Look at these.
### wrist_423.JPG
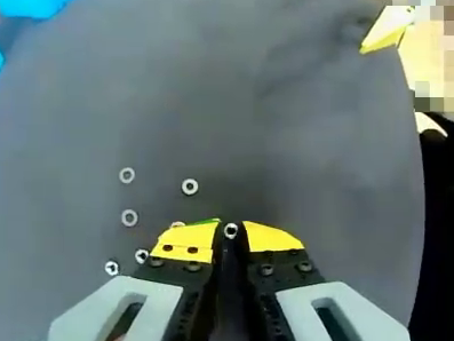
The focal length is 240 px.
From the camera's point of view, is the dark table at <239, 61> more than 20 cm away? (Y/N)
N.
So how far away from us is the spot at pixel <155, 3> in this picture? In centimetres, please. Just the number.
19.2
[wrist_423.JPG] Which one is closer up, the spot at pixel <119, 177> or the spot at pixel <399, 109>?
spot at pixel <119, 177>
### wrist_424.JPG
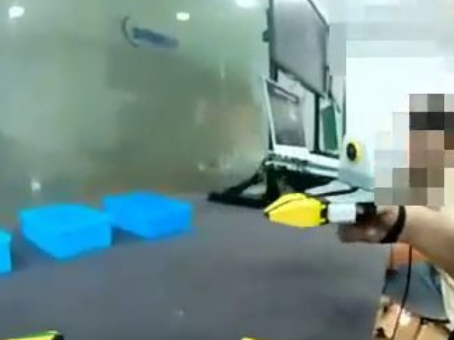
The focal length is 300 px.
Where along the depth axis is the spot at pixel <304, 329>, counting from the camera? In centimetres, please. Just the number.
27.5
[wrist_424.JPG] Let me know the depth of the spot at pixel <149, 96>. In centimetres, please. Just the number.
88.0
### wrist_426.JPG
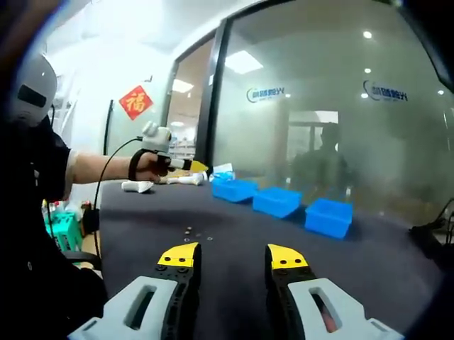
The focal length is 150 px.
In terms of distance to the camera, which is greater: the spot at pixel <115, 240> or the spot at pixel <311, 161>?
spot at pixel <311, 161>
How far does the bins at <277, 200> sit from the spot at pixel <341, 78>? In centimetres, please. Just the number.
62.4
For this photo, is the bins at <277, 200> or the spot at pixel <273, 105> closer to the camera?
bins at <277, 200>
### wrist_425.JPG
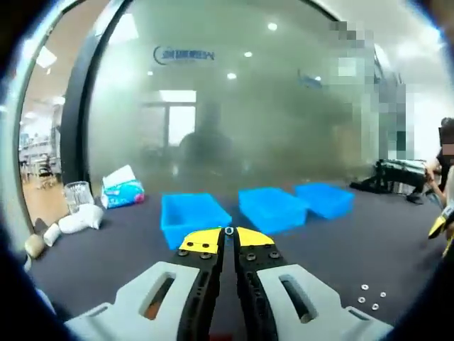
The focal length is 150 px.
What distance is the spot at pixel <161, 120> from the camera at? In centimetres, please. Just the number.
45.6
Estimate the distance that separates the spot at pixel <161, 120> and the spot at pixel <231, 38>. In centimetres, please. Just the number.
45.1
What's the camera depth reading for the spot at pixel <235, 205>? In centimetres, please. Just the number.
44.2
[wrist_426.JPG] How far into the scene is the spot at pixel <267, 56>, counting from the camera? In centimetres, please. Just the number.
68.1
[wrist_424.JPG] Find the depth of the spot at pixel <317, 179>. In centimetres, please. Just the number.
83.9
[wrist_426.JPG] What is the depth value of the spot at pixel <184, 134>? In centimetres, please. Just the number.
148.0
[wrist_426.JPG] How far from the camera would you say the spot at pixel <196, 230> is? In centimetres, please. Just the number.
29.3
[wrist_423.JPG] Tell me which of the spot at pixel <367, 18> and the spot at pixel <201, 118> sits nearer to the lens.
spot at pixel <201, 118>
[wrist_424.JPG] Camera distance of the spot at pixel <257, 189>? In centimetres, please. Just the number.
95.3
